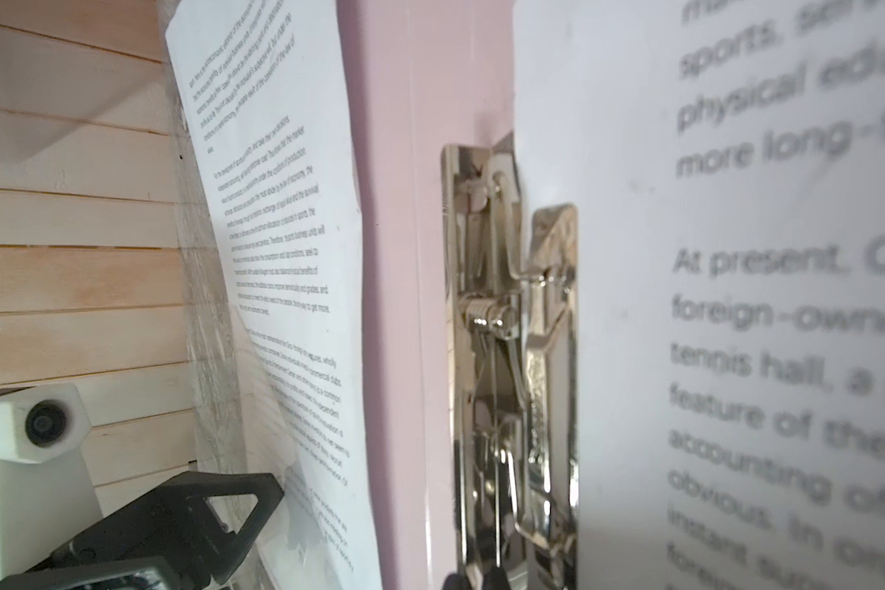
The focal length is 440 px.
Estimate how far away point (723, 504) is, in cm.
6.0
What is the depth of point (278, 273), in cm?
18.7
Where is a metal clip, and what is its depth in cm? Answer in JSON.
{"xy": [511, 286], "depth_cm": 8.6}
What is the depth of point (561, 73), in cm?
7.1
